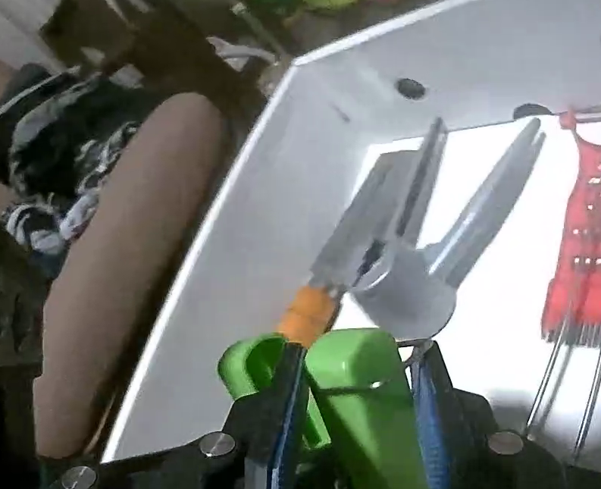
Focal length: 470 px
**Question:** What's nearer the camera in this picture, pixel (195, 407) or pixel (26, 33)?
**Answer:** Pixel (195, 407).

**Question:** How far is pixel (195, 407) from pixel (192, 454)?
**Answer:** 206 mm.

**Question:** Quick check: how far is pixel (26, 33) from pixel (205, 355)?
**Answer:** 1336 mm.

